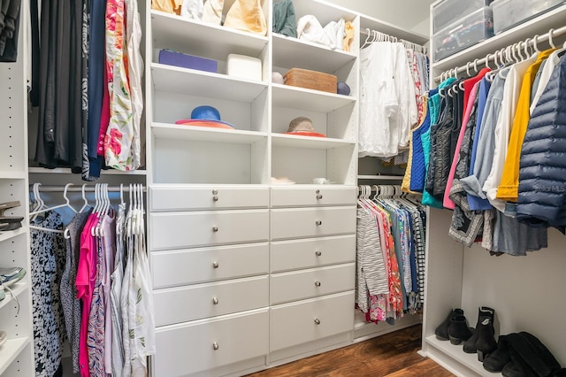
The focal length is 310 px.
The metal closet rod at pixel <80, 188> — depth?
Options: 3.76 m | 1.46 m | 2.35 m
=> 1.46 m
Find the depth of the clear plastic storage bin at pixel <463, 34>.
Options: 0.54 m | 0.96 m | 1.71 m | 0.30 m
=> 1.71 m
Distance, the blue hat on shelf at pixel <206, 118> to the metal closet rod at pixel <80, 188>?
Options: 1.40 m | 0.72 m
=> 0.72 m
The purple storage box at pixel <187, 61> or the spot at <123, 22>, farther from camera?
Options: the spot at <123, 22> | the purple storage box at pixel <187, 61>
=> the purple storage box at pixel <187, 61>
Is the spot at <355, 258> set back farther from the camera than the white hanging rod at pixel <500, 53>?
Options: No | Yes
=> Yes
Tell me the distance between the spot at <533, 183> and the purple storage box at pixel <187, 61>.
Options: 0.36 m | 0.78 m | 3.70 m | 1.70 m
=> 1.70 m
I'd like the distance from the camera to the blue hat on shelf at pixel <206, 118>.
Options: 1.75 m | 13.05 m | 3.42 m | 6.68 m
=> 1.75 m
